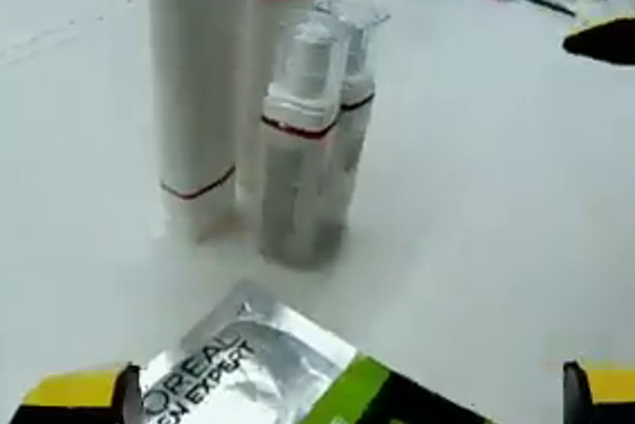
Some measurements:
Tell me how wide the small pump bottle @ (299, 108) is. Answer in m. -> about 0.027 m
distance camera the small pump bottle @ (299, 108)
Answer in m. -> about 0.181 m
